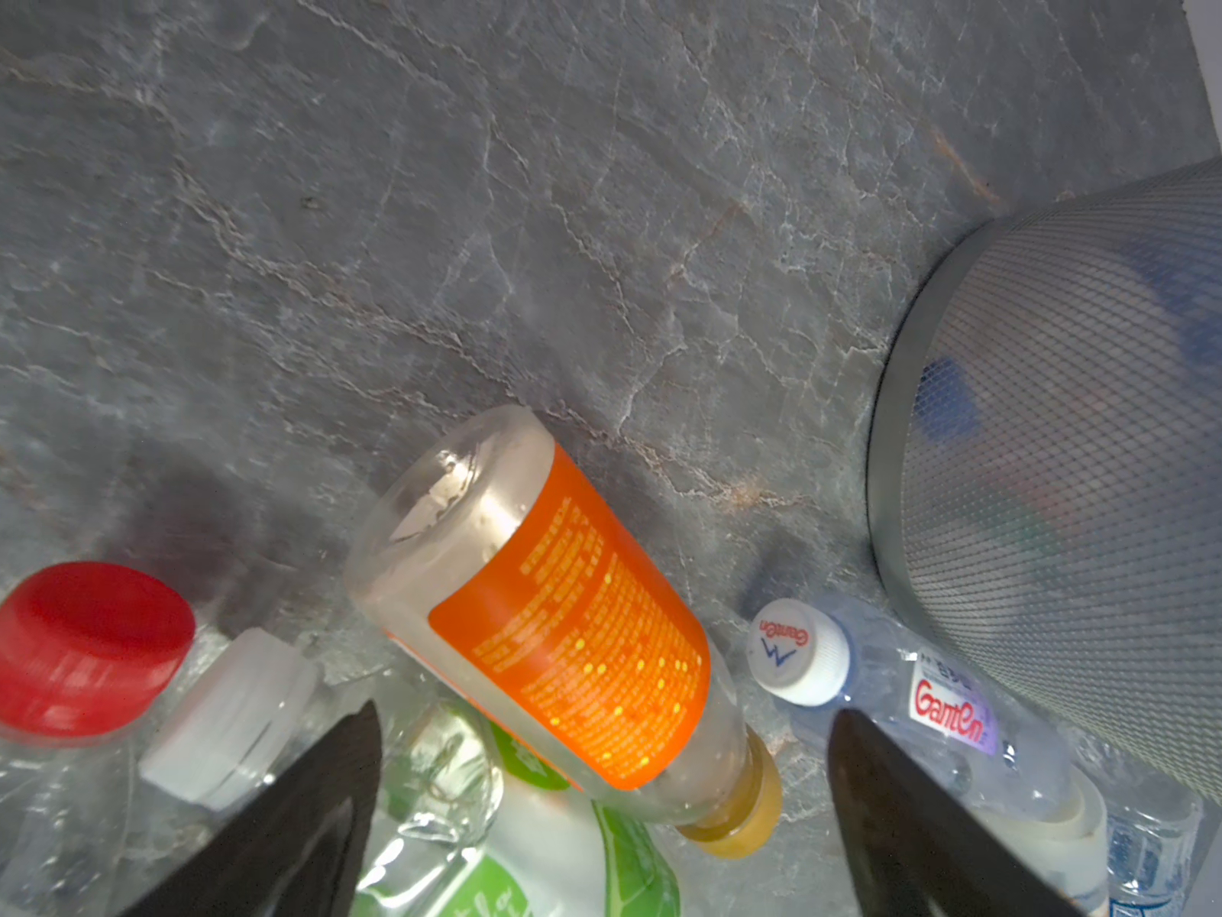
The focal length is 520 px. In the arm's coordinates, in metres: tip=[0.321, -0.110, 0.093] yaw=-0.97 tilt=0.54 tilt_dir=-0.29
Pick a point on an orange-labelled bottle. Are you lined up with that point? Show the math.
Orange-labelled bottle: at (502, 575)
Where the gripper would land: (544, 686)
Offset right in the image: about -0.009 m
Offset up in the image: about 0.026 m
Image right, in the arm's axes = (cos(yaw), sin(yaw)) = (cos(-0.97), sin(-0.97)) = (0.565, -0.825)
Image up, in the arm's axes = (-sin(yaw), cos(yaw)) = (0.825, 0.565)
Move = offset right * image right + offset up * image up = -0.009 * (0.565, -0.825) + 0.026 * (0.825, 0.565) = (0.016, 0.022) m
New position = tip + move = (0.321, -0.110) + (0.016, 0.022) = (0.337, -0.088) m
Distance to move = sqrt(0.016^2 + 0.022^2) = 0.027 m
Lined up (within 0.02 m)? 0.027 >= 0.02, so no
